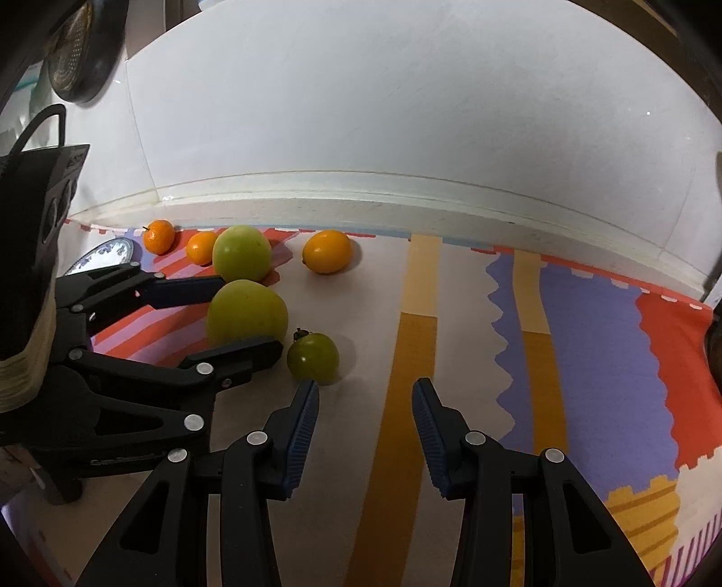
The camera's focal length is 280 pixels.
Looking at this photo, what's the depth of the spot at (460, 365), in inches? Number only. 6.2
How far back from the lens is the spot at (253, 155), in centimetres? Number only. 21.1
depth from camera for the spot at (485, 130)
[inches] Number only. 6.2
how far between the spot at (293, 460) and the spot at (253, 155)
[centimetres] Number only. 24.6
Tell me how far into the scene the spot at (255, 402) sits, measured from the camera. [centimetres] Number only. 14.5
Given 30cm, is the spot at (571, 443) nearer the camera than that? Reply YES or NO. YES
